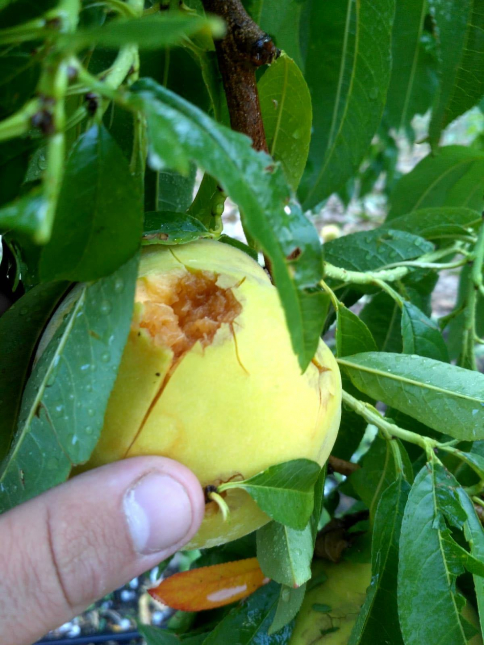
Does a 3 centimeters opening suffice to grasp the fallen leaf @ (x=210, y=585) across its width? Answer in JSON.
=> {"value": true}
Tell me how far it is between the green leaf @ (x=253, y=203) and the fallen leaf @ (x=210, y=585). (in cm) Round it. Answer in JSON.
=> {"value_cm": 15}
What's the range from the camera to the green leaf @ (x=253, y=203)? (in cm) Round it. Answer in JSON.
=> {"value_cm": 17}
